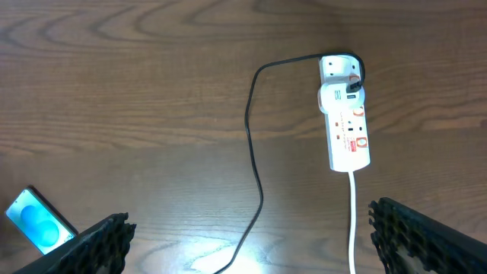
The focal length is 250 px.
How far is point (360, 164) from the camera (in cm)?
41.8
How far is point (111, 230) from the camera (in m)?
0.087
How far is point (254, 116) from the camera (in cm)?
46.3
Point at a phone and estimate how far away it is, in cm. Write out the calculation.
Position in the image: (46, 228)
Edge pixels: (26, 236), (53, 208)
Size in the image = sqrt((53 - 26)^2 + (236 - 208)^2) = 39 px
Real size: about 7.2 cm
Distance = focal length * real size / size in the image = 250 * 7.2 / 39 = 46.2 cm
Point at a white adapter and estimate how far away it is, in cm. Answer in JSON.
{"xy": [340, 92], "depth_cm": 39.5}
